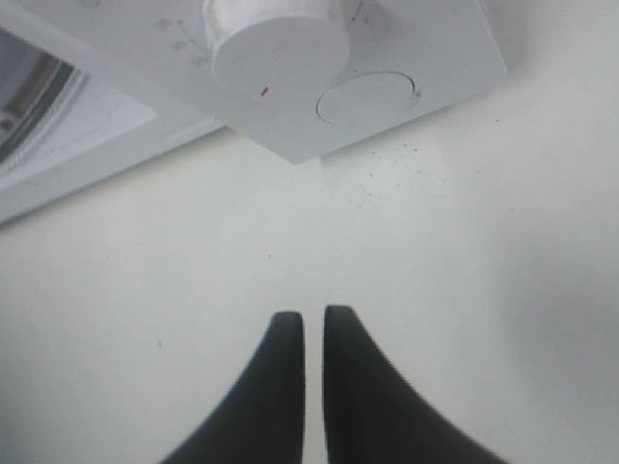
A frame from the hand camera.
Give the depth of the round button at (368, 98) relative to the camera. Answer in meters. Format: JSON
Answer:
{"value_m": 0.205}
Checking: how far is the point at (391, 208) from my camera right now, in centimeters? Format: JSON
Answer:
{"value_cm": 23.8}
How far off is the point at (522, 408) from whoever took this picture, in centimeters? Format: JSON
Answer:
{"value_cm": 20.1}
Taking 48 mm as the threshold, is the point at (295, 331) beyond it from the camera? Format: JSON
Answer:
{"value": true}
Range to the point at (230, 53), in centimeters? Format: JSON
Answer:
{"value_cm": 14.7}
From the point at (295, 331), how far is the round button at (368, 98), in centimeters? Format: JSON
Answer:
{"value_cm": 12.0}
